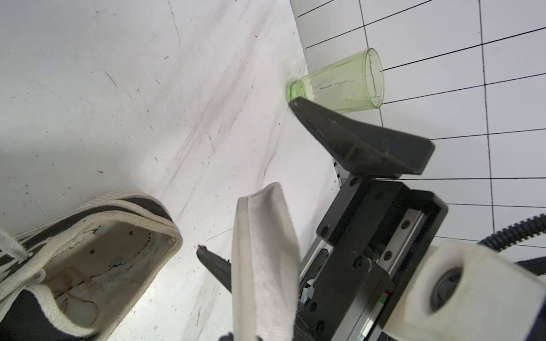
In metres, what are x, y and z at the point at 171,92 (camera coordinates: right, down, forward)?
(-0.118, -0.085, 0.331)

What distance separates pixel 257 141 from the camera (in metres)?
0.455

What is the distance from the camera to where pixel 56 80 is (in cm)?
23.3

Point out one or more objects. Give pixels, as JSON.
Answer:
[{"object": "white insole", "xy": [259, 279]}]

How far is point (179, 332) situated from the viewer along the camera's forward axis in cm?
32.7

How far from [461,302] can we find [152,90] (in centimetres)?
30.7

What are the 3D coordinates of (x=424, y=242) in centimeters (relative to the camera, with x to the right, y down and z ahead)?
(8.3, 3.8, 17.8)

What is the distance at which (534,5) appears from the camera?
0.456 m

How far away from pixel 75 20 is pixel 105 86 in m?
0.057

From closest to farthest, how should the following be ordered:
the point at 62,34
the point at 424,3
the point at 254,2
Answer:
the point at 62,34, the point at 254,2, the point at 424,3

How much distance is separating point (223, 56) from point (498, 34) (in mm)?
402

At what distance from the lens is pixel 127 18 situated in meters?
0.289

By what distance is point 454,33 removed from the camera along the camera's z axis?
507 millimetres

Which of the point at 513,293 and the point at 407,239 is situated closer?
the point at 513,293

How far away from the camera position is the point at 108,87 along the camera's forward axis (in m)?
0.270

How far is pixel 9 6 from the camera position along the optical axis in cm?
20.8

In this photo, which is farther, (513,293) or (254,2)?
(254,2)

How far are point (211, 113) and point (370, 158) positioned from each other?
0.244 metres
